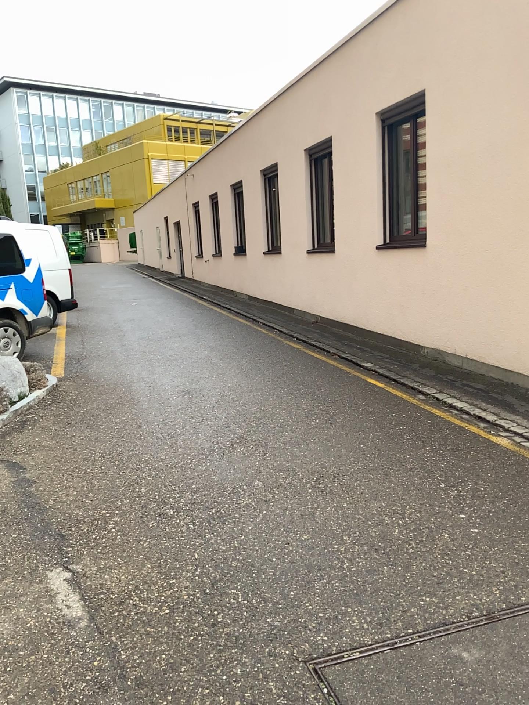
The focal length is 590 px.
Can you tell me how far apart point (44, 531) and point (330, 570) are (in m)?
1.55

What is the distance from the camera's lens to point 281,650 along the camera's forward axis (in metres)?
2.23

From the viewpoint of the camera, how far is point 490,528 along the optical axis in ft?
10.2

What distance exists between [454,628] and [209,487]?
5.73 ft

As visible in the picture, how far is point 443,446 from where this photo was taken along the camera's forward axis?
171 inches

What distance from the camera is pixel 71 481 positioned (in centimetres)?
377

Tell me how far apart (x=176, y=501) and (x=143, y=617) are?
1069 mm

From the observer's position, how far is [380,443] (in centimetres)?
438

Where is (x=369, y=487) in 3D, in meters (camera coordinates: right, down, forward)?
(0.66, 0.88, 3.63)

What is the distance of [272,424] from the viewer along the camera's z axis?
4.81 meters

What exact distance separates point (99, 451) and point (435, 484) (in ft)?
7.76

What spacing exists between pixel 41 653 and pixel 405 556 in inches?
65.3

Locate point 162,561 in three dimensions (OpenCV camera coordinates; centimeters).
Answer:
(-49, 105, 284)

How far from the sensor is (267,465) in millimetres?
4004

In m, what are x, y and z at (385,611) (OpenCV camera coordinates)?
(0.51, 1.11, 2.44)

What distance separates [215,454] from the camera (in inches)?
166

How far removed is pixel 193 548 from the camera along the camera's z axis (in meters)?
2.96
